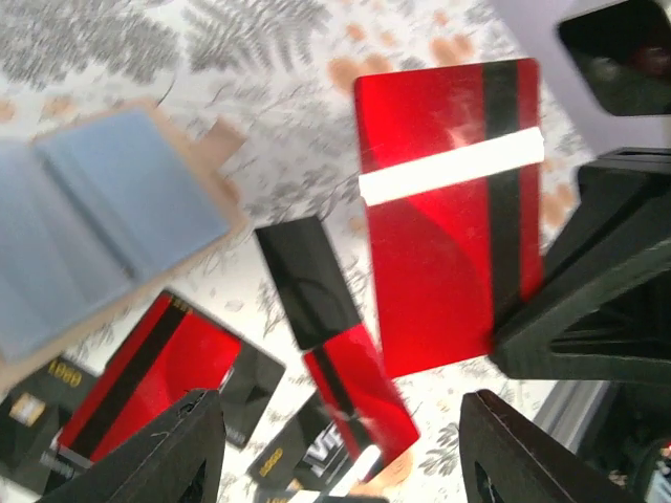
Q: What's farther from the viewpoint: the point at x=147, y=230 or the point at x=316, y=140?
A: It would be the point at x=316, y=140.
Q: Which one's nearer, the point at x=337, y=386 or the open card holder seen at x=45, y=230?
A: The open card holder seen at x=45, y=230.
Q: Which lies at the greater depth: the point at x=393, y=249 or the point at x=19, y=476?
A: My answer is the point at x=19, y=476.
Q: Distance of the point at x=670, y=458 from the lens, in mm? No need to be exact.
A: 426 millimeters or so.
Q: what is distance of the point at x=298, y=230 to the camera
I need it in mm. No need to be exact.
A: It's roughly 311 millimeters from the lens.
Q: Checking: how far is the point at x=147, y=230 from the open card holder seen at x=45, y=230, in mm? No need to be exact.
A: Somewhere around 49 millimeters.
